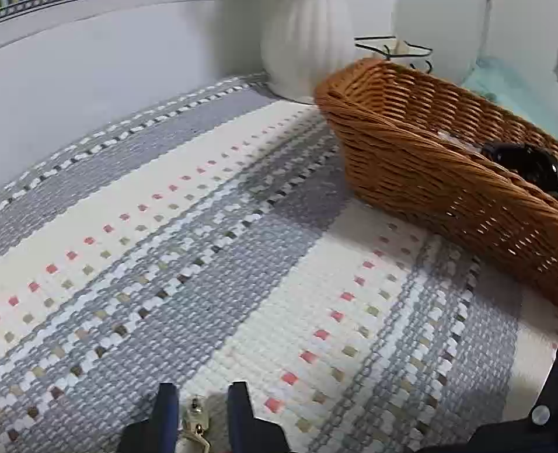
(1) Who is nearer to the camera, the point at 482,291 or the point at 84,282?
(1) the point at 84,282 (2) the point at 482,291
Solution: 1
(2) Taking the point at 24,383 as the reference, how far behind it is the point at 375,213 in depth?
(1) 0.060 m (2) 0.017 m (3) 0.032 m (4) 0.110 m
Solution: 4
(3) Please report the distance between the lens and the point at 167,269.
(1) 0.325 m (2) 0.641 m (3) 0.165 m
Solution: 3
